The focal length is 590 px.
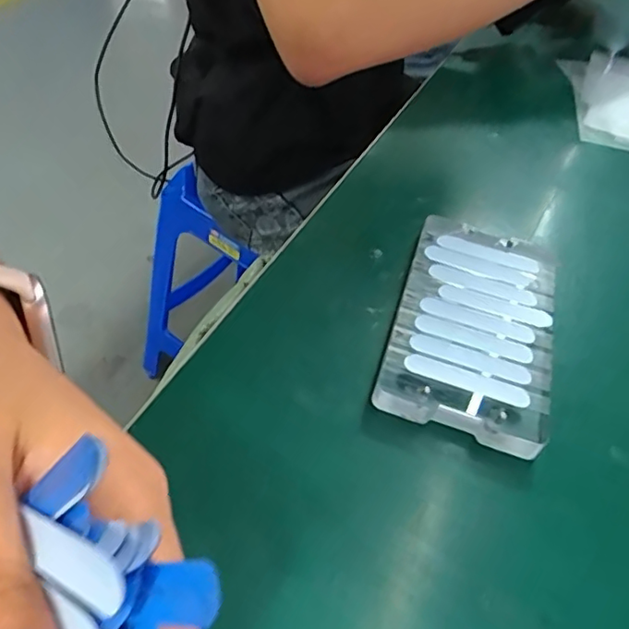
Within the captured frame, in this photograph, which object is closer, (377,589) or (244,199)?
(377,589)

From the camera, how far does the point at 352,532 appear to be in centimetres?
20.7

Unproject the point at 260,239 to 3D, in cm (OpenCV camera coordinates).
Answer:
(-6.7, -9.2, 71.6)

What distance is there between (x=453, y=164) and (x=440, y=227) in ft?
0.293

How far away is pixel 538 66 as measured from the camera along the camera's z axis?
506 millimetres

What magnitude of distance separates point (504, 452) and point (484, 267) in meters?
0.095

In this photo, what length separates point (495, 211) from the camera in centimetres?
34.5

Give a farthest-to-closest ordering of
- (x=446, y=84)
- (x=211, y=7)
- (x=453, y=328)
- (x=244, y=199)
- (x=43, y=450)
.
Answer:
(x=244, y=199) → (x=211, y=7) → (x=446, y=84) → (x=453, y=328) → (x=43, y=450)

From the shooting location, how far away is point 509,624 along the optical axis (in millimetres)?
193

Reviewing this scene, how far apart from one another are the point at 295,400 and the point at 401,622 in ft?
0.291

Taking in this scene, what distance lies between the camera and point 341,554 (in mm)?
201

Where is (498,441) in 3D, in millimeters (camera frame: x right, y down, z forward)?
(72, 50, 237)

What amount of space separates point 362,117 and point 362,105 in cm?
1.5

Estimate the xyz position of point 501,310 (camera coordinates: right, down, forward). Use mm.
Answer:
(86, -2, 277)

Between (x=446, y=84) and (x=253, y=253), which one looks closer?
(x=446, y=84)

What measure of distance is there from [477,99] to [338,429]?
317 mm

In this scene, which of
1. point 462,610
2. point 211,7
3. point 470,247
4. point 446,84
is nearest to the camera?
point 462,610

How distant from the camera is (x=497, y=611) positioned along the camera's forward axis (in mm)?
195

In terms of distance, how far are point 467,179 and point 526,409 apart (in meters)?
0.179

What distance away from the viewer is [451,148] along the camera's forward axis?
393 mm

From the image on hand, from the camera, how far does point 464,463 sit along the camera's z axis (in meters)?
0.234

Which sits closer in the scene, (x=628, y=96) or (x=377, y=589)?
(x=377, y=589)

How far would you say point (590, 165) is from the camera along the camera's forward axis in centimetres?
39.6
